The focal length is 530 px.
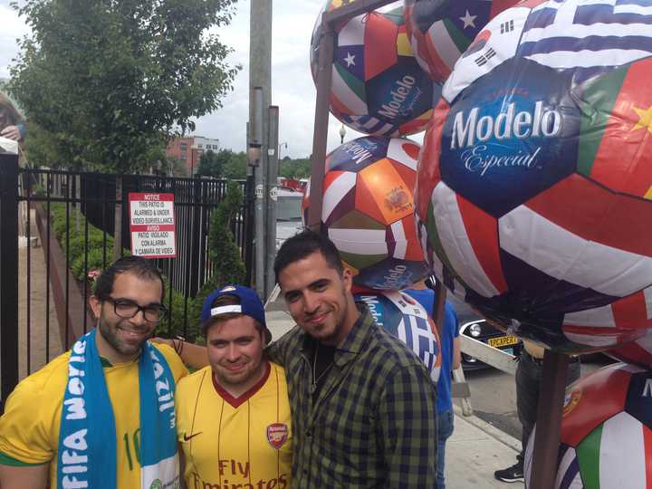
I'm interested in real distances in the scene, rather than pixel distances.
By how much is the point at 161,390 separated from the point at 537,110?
4.83 feet

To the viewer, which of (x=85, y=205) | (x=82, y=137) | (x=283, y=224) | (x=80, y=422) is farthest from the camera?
(x=283, y=224)

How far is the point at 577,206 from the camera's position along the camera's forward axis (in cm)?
108

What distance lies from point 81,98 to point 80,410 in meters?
4.77

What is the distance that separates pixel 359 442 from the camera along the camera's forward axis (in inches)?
60.6

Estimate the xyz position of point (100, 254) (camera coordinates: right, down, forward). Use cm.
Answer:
(-315, 13, 743)

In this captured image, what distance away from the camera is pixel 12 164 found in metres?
3.57

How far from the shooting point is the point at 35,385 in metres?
1.67

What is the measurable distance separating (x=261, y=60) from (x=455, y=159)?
5414mm

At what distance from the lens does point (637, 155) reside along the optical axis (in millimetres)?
1053

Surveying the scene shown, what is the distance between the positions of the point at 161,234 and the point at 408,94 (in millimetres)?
2400

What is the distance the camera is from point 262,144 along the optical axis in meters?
6.13

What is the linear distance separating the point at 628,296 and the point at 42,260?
14.0 m

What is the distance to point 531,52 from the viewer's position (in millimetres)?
1173

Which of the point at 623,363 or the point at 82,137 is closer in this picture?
the point at 623,363

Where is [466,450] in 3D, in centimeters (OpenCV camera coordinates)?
(116, 170, 436)

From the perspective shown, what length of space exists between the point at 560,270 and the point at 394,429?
66 cm

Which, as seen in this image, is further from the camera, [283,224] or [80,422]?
[283,224]

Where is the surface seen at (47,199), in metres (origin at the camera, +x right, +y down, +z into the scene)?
(-2.03, -0.33, 3.86)

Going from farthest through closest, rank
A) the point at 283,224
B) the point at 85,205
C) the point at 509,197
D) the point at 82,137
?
the point at 283,224 > the point at 82,137 > the point at 85,205 > the point at 509,197

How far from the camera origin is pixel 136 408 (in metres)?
1.76

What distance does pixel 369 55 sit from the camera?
2479mm

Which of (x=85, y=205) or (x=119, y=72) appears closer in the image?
(x=85, y=205)
